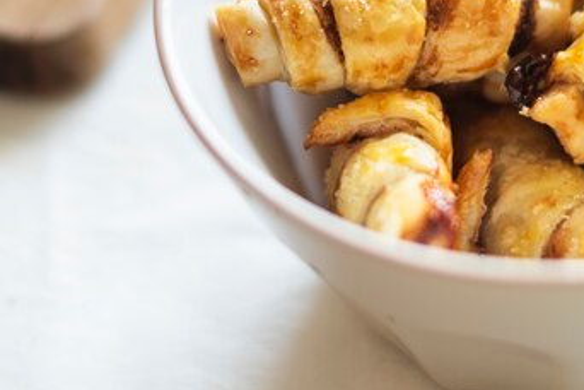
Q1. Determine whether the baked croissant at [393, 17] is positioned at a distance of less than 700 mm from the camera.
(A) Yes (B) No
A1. (A) Yes

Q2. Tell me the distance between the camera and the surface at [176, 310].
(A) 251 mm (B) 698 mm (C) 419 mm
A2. (C) 419 mm

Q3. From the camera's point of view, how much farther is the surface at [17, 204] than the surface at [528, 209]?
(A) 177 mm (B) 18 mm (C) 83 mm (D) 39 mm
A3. (C) 83 mm

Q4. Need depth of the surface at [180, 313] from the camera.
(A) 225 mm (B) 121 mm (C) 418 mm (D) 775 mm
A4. (C) 418 mm

